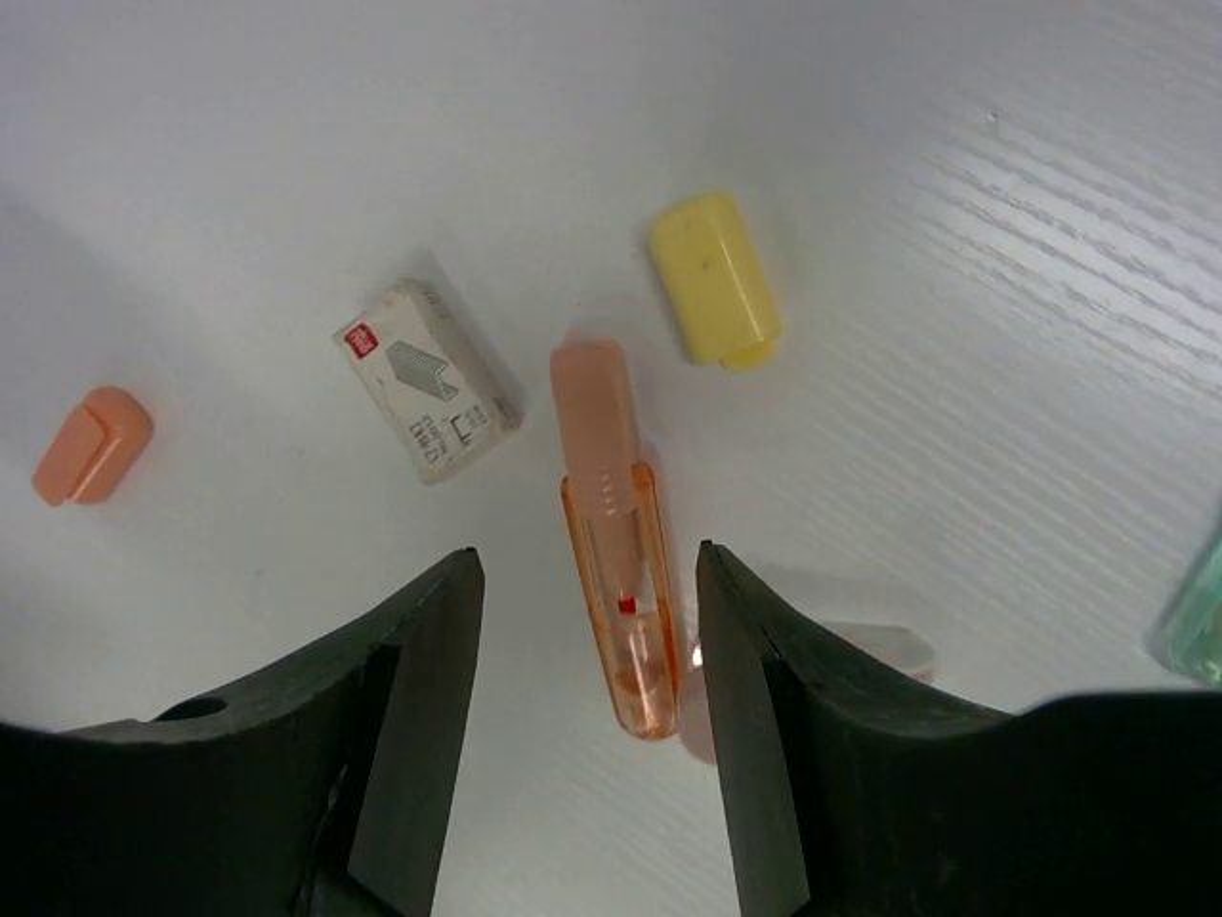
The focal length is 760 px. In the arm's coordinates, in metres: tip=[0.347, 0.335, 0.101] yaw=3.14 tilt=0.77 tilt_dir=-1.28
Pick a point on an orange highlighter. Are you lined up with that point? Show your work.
Orange highlighter: at (608, 488)
Where the gripper would land if it went straight down: (660, 500)
Offset right in the image ≈ -0.013 m
Offset up in the image ≈ 0.005 m
Image right, in the arm's axes = (cos(yaw), sin(yaw)) = (cos(3.14), sin(3.14)) = (-1.000, 0.002)
Image up, in the arm's axes = (-sin(yaw), cos(yaw)) = (-0.002, -1.000)
Move = offset right × image right + offset up × image up = -0.013 × (-1.000, 0.002) + 0.005 × (-0.002, -1.000) = (0.013, -0.005) m
Target = tip + move = (0.347, 0.335) + (0.013, -0.005) = (0.360, 0.330) m
Length of the move = √(0.013² + (-0.005)²) = 0.014 m
Lined up (within 0.02 m)? 0.014 < 0.02, so yes
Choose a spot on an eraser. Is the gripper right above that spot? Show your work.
Eraser: at (413, 358)
Where the gripper would land if it went straight down: (660, 500)
Offset right in the image ≈ -0.068 m
Offset up in the image ≈ 0.041 m
Image right, in the arm's axes = (cos(yaw), sin(yaw)) = (cos(3.14), sin(3.14)) = (-1.000, 0.002)
Image up, in the arm's axes = (-sin(yaw), cos(yaw)) = (-0.002, -1.000)
Move = offset right × image right + offset up × image up = -0.068 × (-1.000, 0.002) + 0.041 × (-0.002, -1.000) = (0.068, -0.041) m
Target = tip + move = (0.347, 0.335) + (0.068, -0.041) = (0.415, 0.294) m
Length of the move = √(0.068² + (-0.041)²) = 0.079 m
Lined up (within 0.02 m)? 0.079 ≥ 0.02, so no
